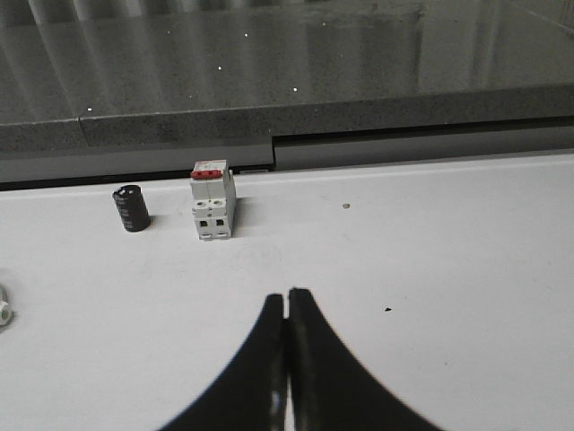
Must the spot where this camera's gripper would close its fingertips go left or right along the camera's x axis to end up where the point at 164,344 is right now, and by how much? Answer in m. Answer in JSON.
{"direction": "left", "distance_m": 0.103}

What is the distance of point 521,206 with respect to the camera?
0.487 metres

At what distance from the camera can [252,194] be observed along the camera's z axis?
55.0 cm

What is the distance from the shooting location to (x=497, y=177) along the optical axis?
536 mm

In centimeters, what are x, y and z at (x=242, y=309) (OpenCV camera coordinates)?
(-3.7, 9.3, 39.6)

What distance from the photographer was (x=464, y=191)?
1.701 ft

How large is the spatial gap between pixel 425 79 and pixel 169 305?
406 millimetres

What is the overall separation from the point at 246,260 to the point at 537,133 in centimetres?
40.7

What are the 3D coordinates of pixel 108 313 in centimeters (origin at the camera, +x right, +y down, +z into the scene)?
(-15.9, 9.9, 40.5)

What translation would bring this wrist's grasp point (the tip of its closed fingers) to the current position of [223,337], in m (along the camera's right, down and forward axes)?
(-0.054, 0.079, 0.255)

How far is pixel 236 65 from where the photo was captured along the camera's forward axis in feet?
2.183

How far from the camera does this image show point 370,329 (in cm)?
36.4

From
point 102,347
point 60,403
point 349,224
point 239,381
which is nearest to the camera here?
point 239,381

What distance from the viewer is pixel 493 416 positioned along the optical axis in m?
0.298

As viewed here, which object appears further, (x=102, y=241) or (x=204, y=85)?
(x=204, y=85)

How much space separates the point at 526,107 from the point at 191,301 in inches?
17.29

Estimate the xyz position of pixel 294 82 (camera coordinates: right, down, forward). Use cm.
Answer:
(1.4, -16.3, 58.7)

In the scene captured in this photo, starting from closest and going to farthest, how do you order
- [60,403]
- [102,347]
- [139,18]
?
1. [60,403]
2. [102,347]
3. [139,18]

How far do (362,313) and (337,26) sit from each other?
0.609 m

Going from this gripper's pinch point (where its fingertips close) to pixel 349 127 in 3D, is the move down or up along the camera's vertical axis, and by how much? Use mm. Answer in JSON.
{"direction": "up", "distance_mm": 126}

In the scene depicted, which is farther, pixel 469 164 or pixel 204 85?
pixel 204 85

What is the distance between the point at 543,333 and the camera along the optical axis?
1.142 ft

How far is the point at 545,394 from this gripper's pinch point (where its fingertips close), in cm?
27.8

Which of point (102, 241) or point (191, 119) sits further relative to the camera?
point (191, 119)

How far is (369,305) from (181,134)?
31.2 centimetres

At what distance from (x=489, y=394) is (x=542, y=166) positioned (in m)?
0.346

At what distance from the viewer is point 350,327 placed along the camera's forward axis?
1.208 ft
